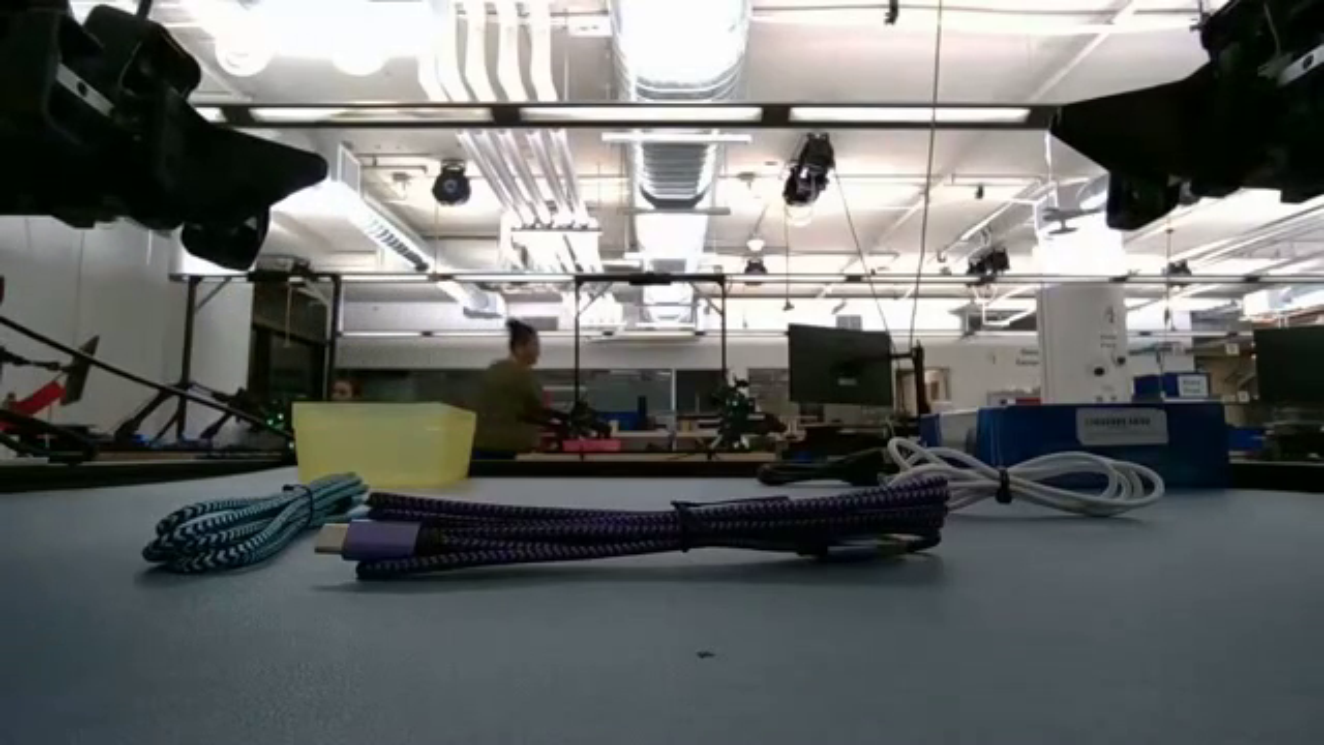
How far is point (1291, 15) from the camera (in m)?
0.350
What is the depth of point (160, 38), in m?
0.375
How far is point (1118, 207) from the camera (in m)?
0.458
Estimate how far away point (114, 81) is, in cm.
35.8
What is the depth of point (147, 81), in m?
0.378
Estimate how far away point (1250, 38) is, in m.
0.369
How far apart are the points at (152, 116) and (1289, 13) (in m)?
0.588
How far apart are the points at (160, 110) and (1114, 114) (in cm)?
50.0
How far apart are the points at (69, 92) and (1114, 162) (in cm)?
52.9
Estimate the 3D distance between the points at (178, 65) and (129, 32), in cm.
3.2
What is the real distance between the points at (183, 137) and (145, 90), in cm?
5.2
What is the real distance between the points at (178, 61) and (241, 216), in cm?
10.0
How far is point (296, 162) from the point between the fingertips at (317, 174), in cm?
1.2
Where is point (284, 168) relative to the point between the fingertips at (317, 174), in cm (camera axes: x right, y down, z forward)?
-1.4, -0.1, -0.9
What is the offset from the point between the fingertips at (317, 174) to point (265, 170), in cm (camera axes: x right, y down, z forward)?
-2.2, 0.2, -1.3
